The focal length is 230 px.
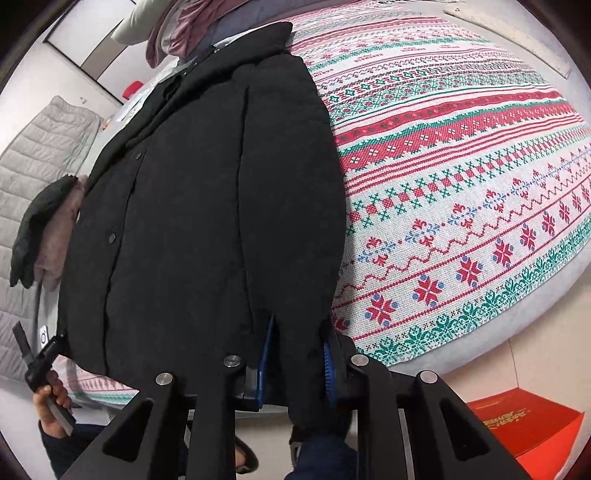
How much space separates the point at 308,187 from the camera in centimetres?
15.5

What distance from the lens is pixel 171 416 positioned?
0.156ft

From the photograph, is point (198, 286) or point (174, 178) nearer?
point (198, 286)

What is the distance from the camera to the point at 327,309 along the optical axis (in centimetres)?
11.9

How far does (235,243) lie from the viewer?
0.17 meters

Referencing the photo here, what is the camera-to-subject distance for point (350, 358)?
0.08 m

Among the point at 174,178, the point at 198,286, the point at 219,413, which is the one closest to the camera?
the point at 219,413

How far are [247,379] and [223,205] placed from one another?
149 millimetres

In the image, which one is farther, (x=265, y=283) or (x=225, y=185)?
(x=225, y=185)

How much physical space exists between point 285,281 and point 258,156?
113 millimetres

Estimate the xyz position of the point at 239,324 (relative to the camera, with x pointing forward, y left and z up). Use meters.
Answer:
(0.145, 0.038, -0.047)

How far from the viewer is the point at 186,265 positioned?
180 millimetres

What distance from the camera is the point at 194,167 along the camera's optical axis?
0.713 feet

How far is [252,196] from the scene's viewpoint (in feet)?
0.55

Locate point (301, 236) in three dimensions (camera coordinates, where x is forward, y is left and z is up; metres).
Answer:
(0.145, -0.003, 0.012)

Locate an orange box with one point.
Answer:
[524,428]

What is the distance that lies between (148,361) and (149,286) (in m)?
0.08

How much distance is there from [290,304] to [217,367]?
0.203ft
